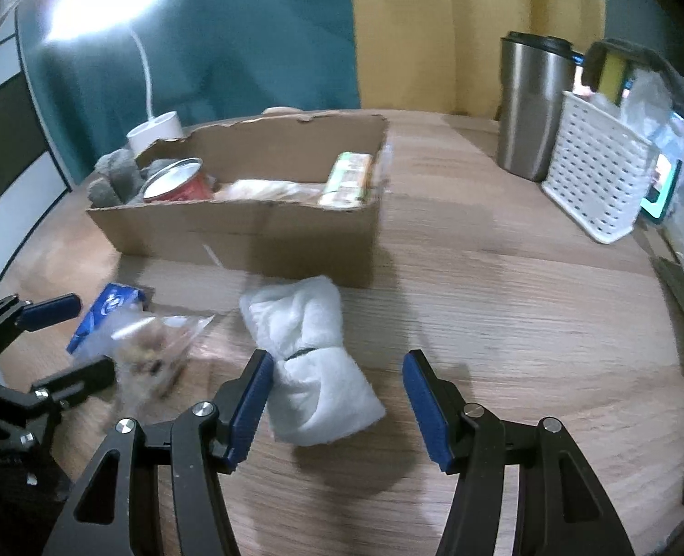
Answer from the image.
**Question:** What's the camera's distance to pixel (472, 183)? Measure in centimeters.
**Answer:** The camera is 25.0 cm from pixel (472, 183).

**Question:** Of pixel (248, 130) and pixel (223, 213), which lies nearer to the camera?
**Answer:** I'd say pixel (223, 213).

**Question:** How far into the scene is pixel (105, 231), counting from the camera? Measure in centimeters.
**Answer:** 19.6 cm from the camera.

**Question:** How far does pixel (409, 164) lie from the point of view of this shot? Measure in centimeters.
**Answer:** It's 27.9 cm away.

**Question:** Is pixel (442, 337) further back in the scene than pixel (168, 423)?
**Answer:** yes

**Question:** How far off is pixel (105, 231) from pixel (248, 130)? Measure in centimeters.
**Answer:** That's roughly 17.0 cm.

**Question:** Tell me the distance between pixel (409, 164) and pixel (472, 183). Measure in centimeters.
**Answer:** That's roughly 7.1 cm.

